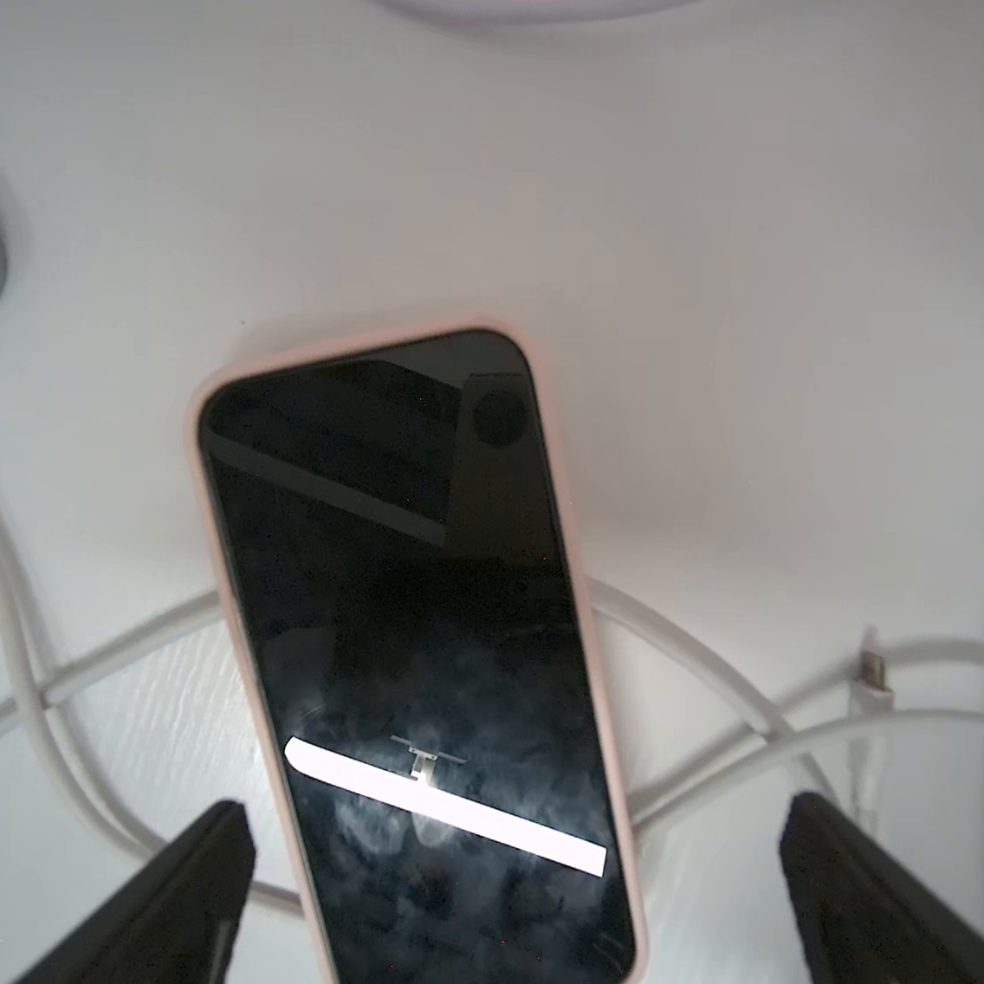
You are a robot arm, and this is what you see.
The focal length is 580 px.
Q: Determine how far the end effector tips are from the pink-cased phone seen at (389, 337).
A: 0.091 meters
